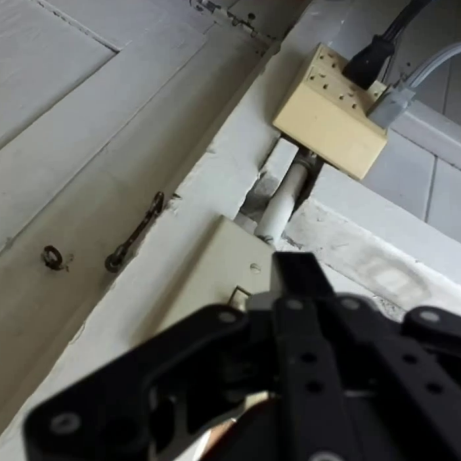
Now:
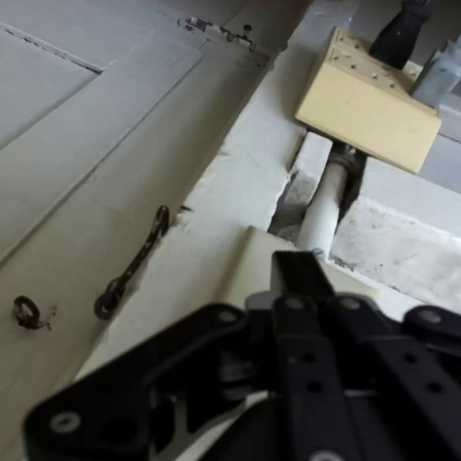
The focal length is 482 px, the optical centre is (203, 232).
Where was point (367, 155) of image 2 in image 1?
[324, 161]
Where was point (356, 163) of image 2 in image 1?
[316, 165]
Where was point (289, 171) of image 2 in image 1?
[260, 170]
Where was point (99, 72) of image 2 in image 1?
[116, 52]
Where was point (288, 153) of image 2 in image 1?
[261, 155]
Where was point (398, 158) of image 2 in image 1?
[348, 166]
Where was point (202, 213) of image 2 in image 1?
[188, 200]
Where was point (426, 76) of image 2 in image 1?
[380, 103]
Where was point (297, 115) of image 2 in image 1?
[274, 123]
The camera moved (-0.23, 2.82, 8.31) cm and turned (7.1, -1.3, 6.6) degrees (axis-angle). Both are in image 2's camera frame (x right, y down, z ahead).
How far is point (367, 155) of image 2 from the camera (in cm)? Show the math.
In image 1: (324, 161)
Lens distortion: small
Without the rotation = (324, 161) rotated by (-7.1, 1.3, -6.6) degrees = (329, 207)
Shift in y = 207 - 155 = 52 px
Pixels from centre = 207 - 232 = -25 px
Depth = (focal length * move down - pixels from centre * move ahead) / shift = (482 * 2.82 - (-25) * 8.31) / 52 = (1359.24 - (-207.75)) / 52 = 1566.99 / 52 = 30.1 cm
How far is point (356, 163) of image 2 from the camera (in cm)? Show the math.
In image 1: (316, 165)
Lens distortion: small
Without the rotation = (316, 165) rotated by (-7.1, 1.3, -6.6) degrees = (321, 212)
Shift in y = 212 - 163 = 49 px
Pixels from centre = 212 - 232 = -20 px
Depth = (focal length * move down - pixels from centre * move ahead) / shift = (482 * 2.82 - (-20) * 8.31) / 49 = (1359.24 - (-166.2)) / 49 = 1525.44 / 49 = 31.1 cm
